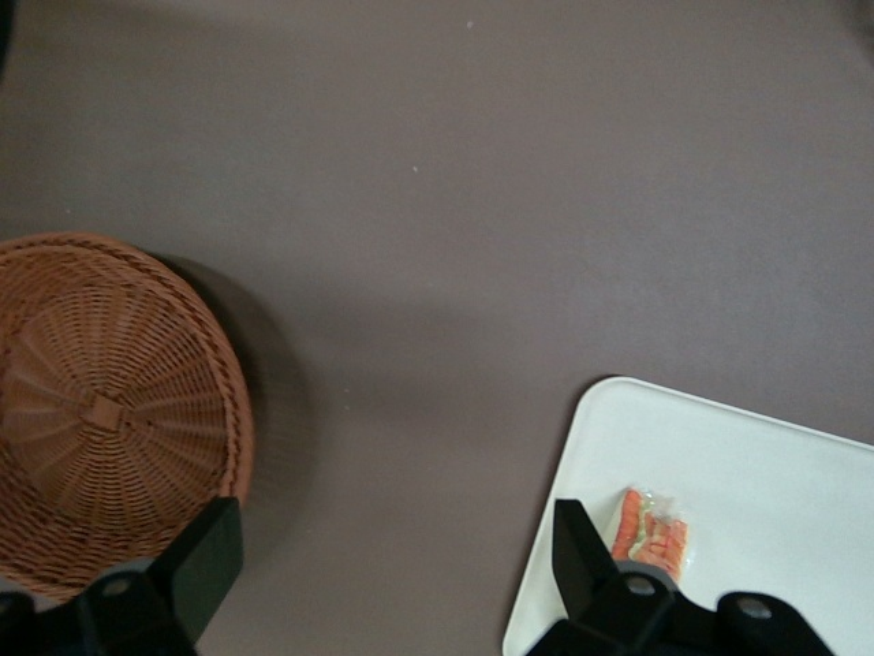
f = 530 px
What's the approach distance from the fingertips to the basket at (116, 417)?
270 mm.

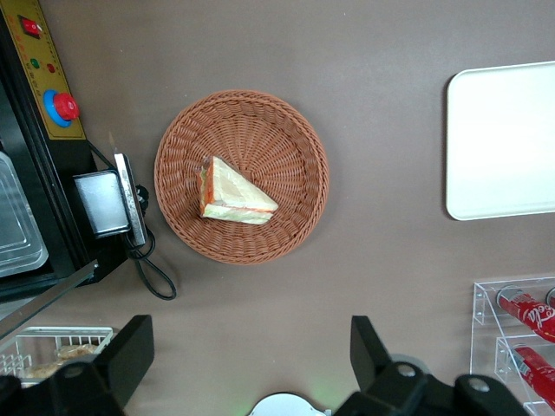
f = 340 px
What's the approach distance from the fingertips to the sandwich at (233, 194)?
369 mm.

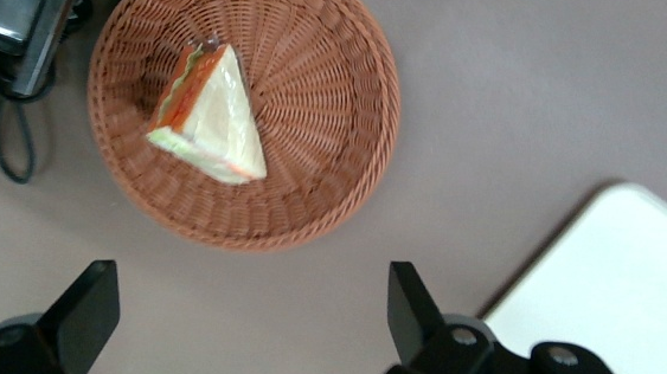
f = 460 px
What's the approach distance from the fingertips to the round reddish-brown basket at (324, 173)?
316 mm.

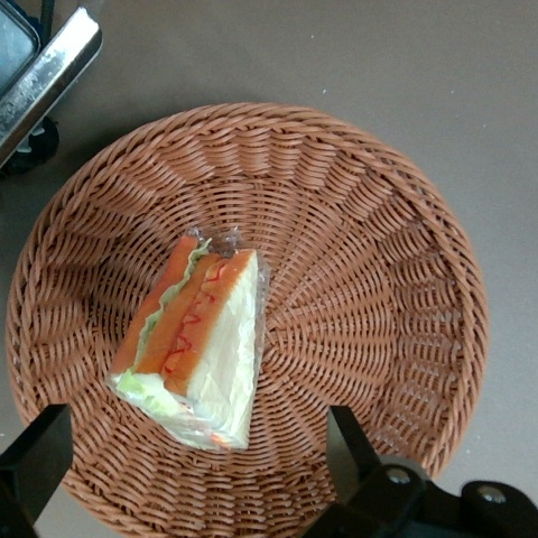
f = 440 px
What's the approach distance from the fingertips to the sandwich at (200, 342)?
41 mm.

